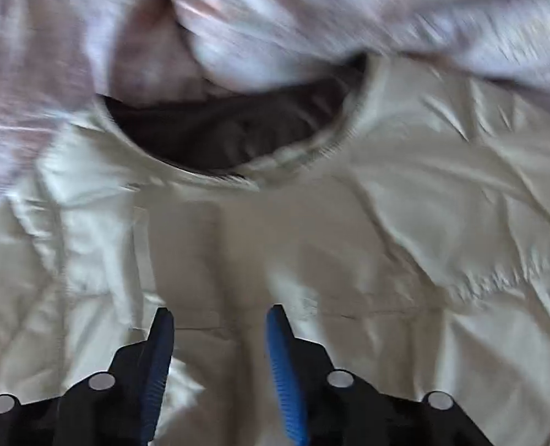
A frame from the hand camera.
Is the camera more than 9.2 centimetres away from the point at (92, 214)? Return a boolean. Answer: true
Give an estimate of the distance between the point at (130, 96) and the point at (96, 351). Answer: 18.5 centimetres
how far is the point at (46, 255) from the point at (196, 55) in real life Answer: 19.4 centimetres
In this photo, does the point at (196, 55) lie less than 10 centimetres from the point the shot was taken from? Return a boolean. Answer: false
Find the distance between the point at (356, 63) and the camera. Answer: 22.5 centimetres
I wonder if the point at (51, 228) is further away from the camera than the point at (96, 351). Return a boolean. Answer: true
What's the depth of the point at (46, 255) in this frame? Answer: 21.4 centimetres
